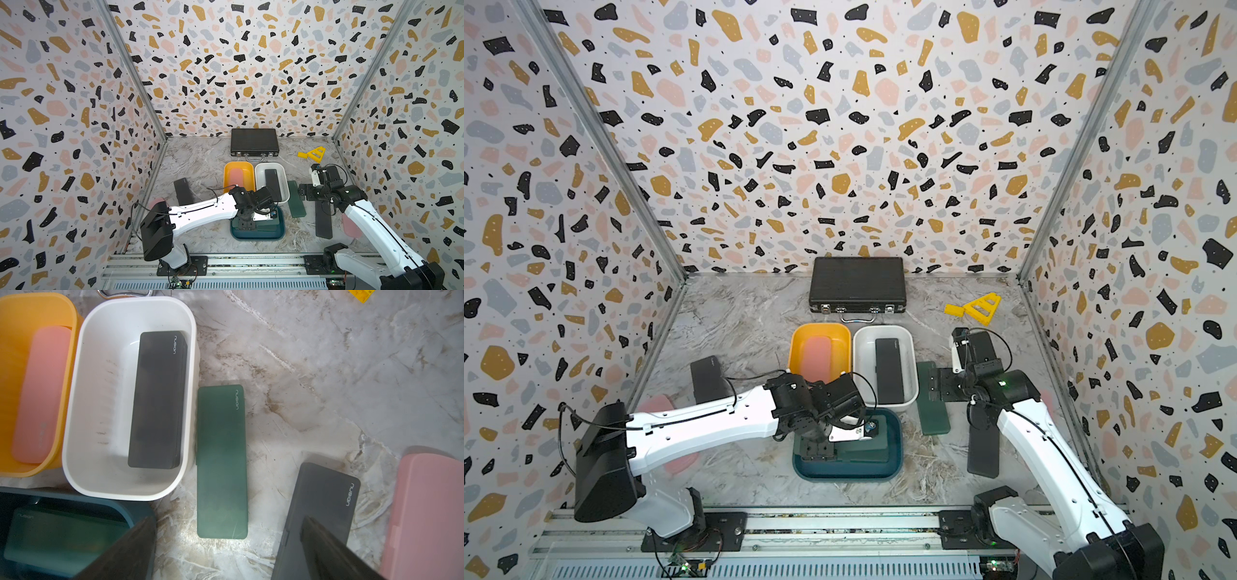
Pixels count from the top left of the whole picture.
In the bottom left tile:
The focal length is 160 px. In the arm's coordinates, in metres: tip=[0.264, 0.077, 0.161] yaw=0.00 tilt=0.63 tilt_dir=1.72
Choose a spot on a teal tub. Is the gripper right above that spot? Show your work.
Teal tub: pixel (75, 494)
Going straight down, the gripper lands at: (239, 490)
Error right in the picture ~ -0.198 m
Error up in the picture ~ -0.003 m
Picture right, in the arm's axes = (cos(yaw), sin(yaw)) = (cos(0.00), sin(0.00)) = (1.000, 0.000)
Picture up, in the arm's axes = (-sin(yaw), cos(yaw)) = (0.000, 1.000)
Move = error right * picture right + error up * picture up = -0.198 * (1.000, 0.000) + (-0.003) * (0.000, 1.000) = (-0.198, -0.003) m
Target = tip + move = (0.264, 0.077) + (-0.198, -0.003) = (0.066, 0.074) m
Length of the move = sqrt((-0.198)**2 + (-0.003)**2) = 0.198 m
Lined up (within 0.02 m)? 0.198 >= 0.02, so no
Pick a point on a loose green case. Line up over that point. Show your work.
Loose green case: pixel (220, 463)
Going straight down, the gripper lands at: (239, 490)
Error right in the picture ~ -0.026 m
Error up in the picture ~ 0.033 m
Picture right, in the arm's axes = (cos(yaw), sin(yaw)) = (cos(0.00), sin(0.00)) = (1.000, 0.000)
Picture up, in the arm's axes = (-sin(yaw), cos(yaw)) = (0.000, 1.000)
Move = error right * picture right + error up * picture up = -0.026 * (1.000, 0.000) + 0.033 * (0.000, 1.000) = (-0.026, 0.033) m
Target = tip + move = (0.264, 0.077) + (-0.026, 0.033) = (0.238, 0.110) m
Length of the move = sqrt((-0.026)**2 + 0.033**2) = 0.042 m
Lined up already (within 0.02 m)? 0.042 >= 0.02, so no
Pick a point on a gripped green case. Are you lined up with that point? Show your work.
Gripped green case: pixel (57, 535)
Going straight down, the gripper lands at: (239, 490)
Error right in the picture ~ -0.257 m
Error up in the picture ~ -0.063 m
Picture right, in the arm's axes = (cos(yaw), sin(yaw)) = (cos(0.00), sin(0.00)) = (1.000, 0.000)
Picture up, in the arm's axes = (-sin(yaw), cos(yaw)) = (0.000, 1.000)
Move = error right * picture right + error up * picture up = -0.257 * (1.000, 0.000) + (-0.063) * (0.000, 1.000) = (-0.257, -0.063) m
Target = tip + move = (0.264, 0.077) + (-0.257, -0.063) = (0.007, 0.014) m
Length of the move = sqrt((-0.257)**2 + (-0.063)**2) = 0.265 m
Lined up (within 0.02 m)? 0.265 >= 0.02, so no
